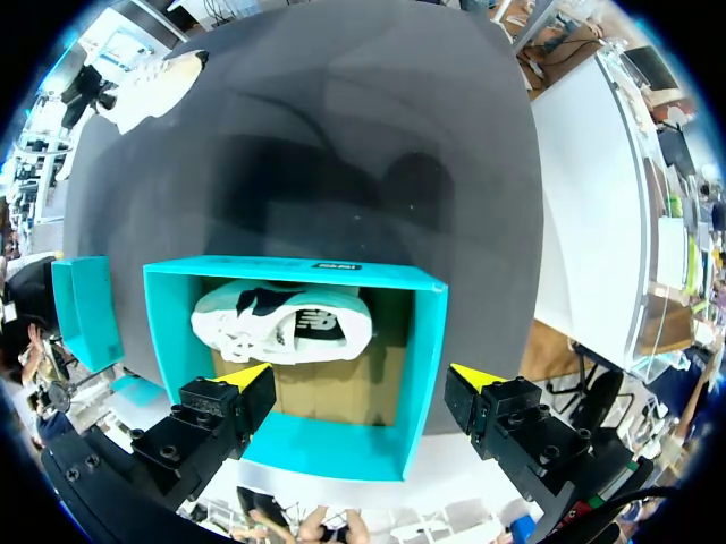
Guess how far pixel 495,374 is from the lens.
Approximately 14.7 inches.

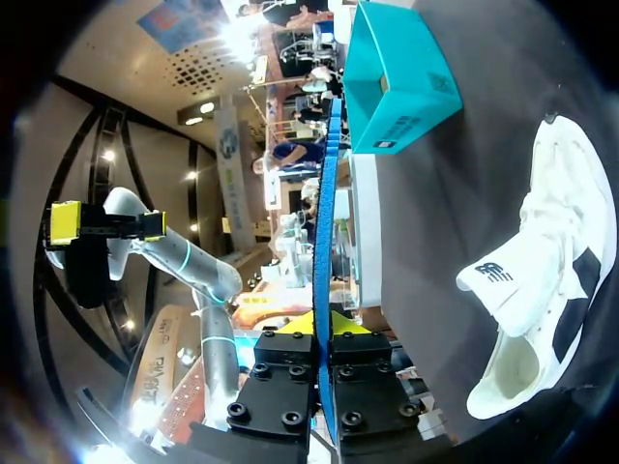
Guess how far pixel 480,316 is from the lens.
Approximately 9.8 inches.

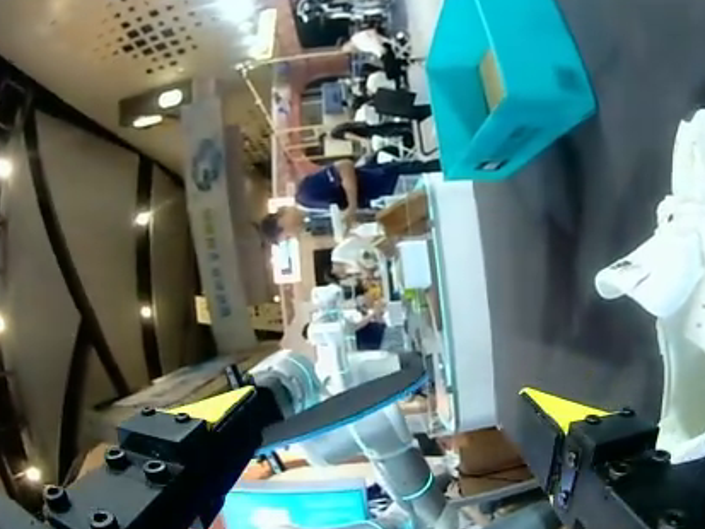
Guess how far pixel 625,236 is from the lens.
Approximately 13.9 inches.

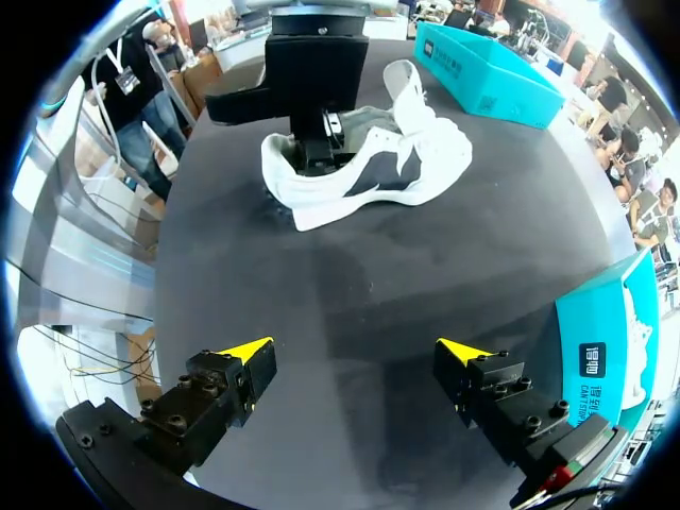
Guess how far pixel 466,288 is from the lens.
Approximately 10.2 inches.

